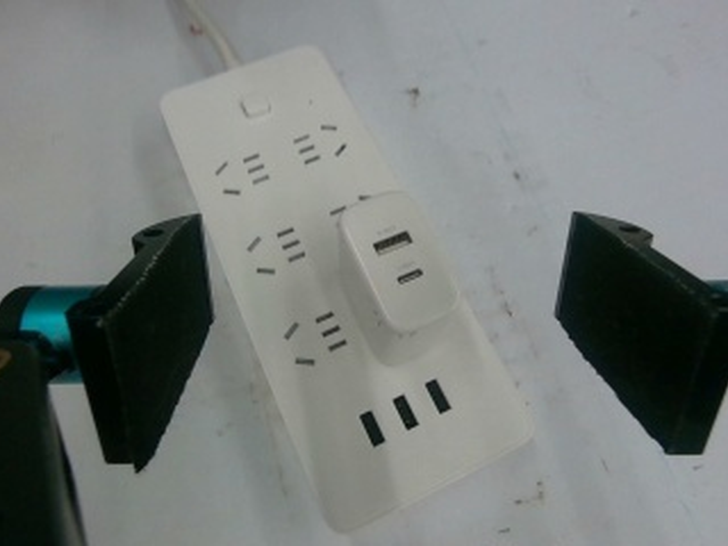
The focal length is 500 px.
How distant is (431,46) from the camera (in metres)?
0.296

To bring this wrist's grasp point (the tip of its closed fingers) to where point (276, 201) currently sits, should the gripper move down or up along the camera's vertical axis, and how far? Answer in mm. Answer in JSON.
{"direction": "up", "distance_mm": 38}

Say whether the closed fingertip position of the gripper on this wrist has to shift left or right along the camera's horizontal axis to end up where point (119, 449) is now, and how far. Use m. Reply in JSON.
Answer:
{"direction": "left", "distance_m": 0.043}

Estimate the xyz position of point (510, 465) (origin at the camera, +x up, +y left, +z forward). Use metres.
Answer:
(-0.080, -0.061, 0.208)

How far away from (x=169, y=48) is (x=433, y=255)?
0.228 meters

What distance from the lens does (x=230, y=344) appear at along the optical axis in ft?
0.729

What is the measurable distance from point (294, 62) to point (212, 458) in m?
0.191

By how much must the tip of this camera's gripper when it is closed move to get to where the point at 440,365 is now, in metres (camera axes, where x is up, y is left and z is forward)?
(-0.029, -0.025, 0.080)

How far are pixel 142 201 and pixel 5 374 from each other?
0.203 m

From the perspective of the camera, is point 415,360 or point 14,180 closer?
point 415,360

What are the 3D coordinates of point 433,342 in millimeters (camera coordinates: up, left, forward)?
(-27, -27, 196)

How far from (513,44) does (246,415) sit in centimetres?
25.9

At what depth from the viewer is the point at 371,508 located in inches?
6.81

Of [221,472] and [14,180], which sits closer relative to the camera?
[221,472]

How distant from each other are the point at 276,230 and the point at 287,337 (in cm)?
4.8

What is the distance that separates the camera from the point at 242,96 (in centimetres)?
23.9

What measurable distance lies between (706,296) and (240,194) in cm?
18.2

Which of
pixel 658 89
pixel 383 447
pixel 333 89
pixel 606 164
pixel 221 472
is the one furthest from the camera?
pixel 658 89

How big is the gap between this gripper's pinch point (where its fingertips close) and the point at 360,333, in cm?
8.6

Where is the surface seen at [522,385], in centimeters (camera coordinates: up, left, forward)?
(-5.0, -7.0, 22.1)

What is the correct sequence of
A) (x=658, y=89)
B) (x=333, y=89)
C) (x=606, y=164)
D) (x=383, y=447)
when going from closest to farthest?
1. (x=383, y=447)
2. (x=333, y=89)
3. (x=606, y=164)
4. (x=658, y=89)

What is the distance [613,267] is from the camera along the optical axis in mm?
97

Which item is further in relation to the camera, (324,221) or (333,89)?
(333,89)

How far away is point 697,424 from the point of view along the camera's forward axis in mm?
82

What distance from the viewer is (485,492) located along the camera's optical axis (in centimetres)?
20.4

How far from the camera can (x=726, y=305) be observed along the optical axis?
2.97 inches

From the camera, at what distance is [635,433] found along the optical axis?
21.6 cm
